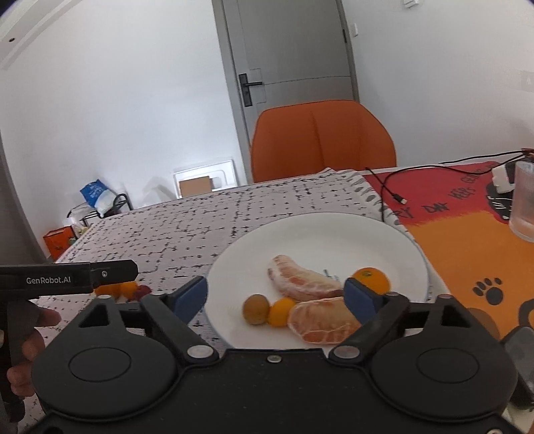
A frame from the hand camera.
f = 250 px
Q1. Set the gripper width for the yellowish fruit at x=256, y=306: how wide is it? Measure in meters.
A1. 0.023 meters.

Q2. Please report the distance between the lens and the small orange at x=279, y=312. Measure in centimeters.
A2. 19.8 centimeters.

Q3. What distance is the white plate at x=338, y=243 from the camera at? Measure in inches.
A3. 11.0 inches.

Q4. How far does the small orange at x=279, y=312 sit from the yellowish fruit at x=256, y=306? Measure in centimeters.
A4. 2.0 centimeters.

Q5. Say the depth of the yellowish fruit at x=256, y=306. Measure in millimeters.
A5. 204 millimeters.

